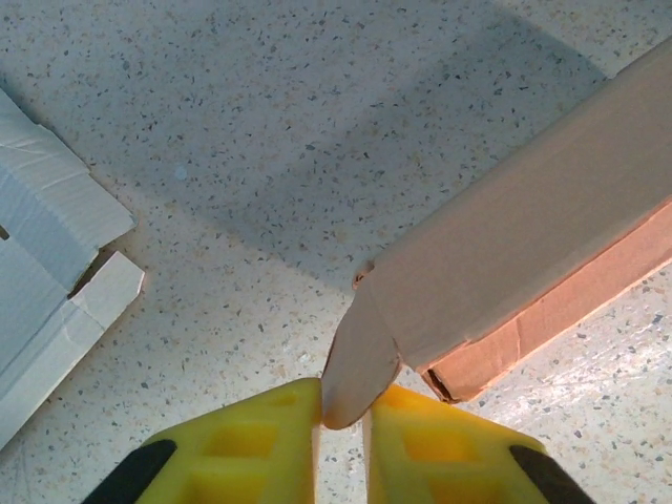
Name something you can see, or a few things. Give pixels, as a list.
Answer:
- paper box (525, 242)

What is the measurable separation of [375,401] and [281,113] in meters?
0.175

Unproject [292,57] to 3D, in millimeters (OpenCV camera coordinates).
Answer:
(-23, -103, 216)

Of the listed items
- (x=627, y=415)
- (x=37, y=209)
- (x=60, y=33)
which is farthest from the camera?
(x=60, y=33)

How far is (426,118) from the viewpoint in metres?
0.205

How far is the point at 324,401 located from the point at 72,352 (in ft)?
0.628

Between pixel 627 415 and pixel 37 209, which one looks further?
pixel 37 209

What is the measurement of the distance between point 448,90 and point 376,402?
175 millimetres

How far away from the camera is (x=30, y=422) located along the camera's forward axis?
22.9 cm

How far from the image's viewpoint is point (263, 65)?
21.8cm

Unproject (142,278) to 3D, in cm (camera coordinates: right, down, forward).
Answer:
(-10.6, 1.5, 22.2)

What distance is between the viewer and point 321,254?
21.0 centimetres

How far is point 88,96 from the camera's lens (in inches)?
9.12

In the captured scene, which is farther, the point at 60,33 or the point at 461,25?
the point at 60,33

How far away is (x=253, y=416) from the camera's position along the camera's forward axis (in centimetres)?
7.2

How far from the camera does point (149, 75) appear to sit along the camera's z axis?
8.93 inches

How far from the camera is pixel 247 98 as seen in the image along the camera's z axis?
0.219 m

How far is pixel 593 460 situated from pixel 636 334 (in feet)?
0.204
